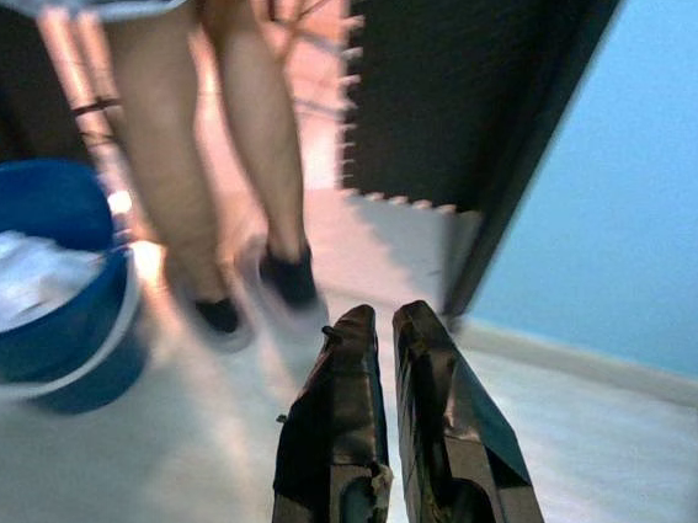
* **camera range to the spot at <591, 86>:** 50 cm.
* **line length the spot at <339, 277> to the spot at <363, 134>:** 27 cm.
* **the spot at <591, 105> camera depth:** 51 cm.
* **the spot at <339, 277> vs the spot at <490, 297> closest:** The spot at <490, 297>.
